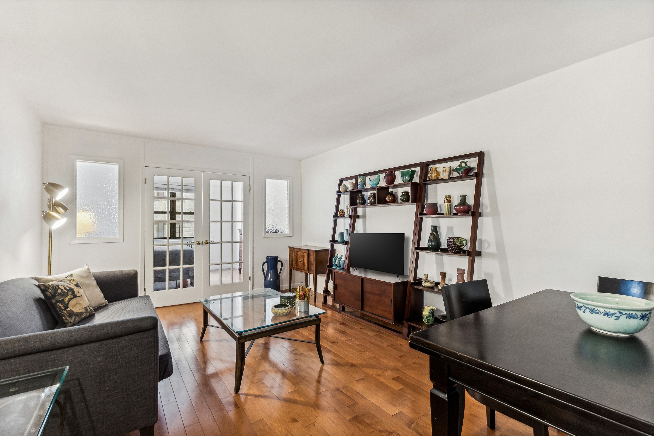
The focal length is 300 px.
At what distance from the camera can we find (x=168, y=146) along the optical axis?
4.51 m

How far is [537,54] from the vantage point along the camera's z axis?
221cm

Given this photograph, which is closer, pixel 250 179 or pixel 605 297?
pixel 605 297

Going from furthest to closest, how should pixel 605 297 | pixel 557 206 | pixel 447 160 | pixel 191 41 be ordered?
pixel 447 160, pixel 557 206, pixel 191 41, pixel 605 297

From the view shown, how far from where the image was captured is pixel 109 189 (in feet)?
13.5

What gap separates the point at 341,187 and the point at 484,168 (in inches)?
83.9

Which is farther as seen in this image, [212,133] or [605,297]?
[212,133]

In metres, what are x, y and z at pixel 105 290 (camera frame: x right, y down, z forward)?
(-2.25, 0.74, 3.01)

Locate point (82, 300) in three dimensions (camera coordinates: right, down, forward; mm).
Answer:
(-2007, 673, 2424)

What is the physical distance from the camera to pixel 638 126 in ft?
6.77

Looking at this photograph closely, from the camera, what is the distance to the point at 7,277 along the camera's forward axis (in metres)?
2.57

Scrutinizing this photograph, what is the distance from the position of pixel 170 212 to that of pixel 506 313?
4.53m

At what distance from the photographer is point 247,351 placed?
102 inches

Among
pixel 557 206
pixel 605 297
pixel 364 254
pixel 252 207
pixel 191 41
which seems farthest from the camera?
pixel 252 207

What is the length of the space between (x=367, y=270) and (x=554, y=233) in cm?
224

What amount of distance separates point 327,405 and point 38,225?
4015 millimetres

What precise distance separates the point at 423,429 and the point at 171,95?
341 centimetres

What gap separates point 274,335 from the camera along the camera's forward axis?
3.37m

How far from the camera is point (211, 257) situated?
4855mm

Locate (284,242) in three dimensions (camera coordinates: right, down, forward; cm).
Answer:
(-81, 47, 562)

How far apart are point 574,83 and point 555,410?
8.61ft

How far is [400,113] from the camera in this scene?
3375 millimetres

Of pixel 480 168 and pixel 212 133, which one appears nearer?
pixel 480 168
